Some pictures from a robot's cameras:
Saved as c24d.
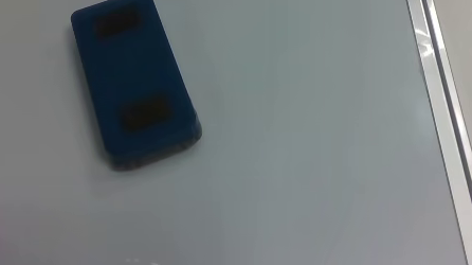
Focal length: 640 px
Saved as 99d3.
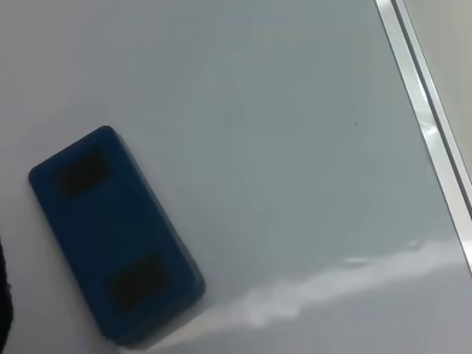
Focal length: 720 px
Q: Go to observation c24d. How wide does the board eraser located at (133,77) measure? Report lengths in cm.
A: about 5.5 centimeters
